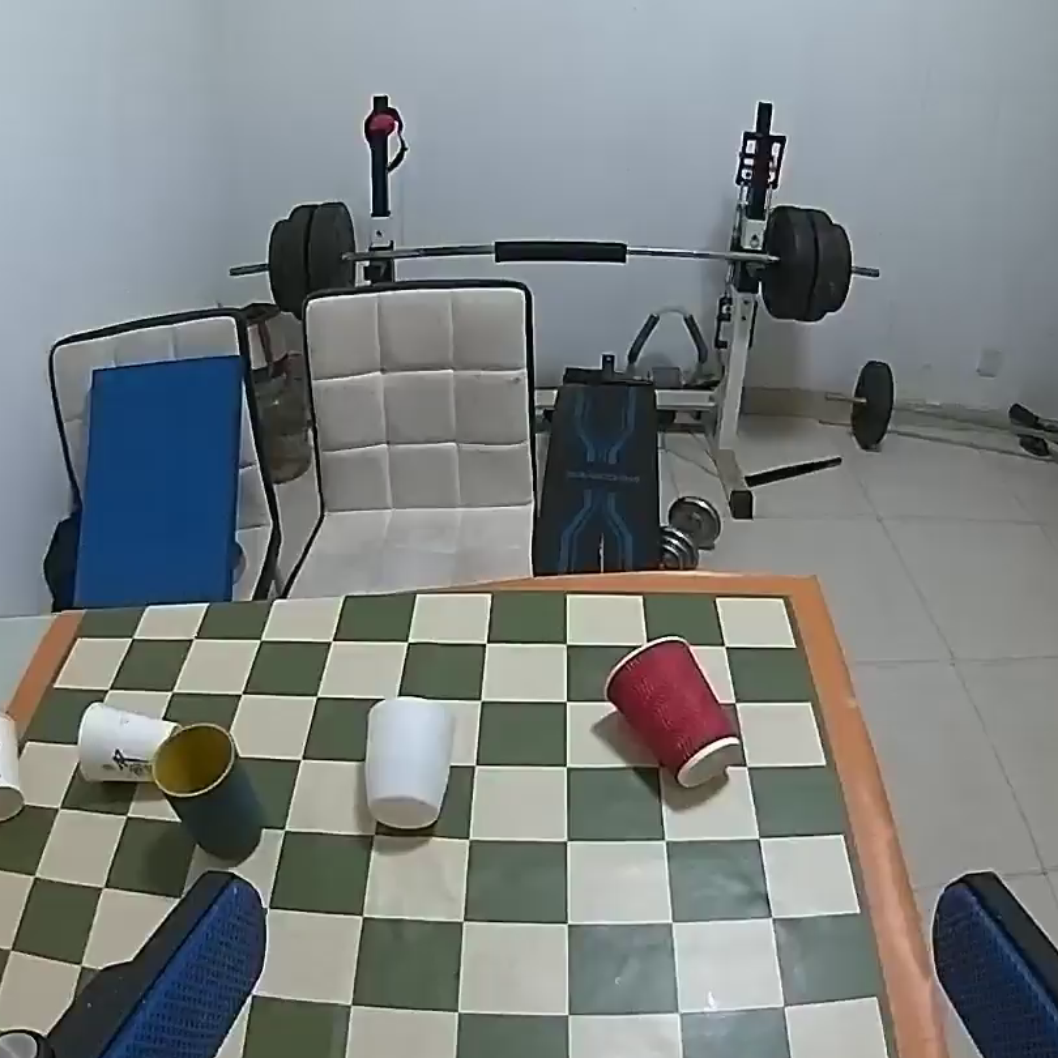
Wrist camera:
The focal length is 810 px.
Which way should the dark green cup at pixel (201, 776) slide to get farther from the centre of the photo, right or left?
Left.
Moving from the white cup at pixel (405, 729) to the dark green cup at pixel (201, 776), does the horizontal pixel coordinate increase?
No.
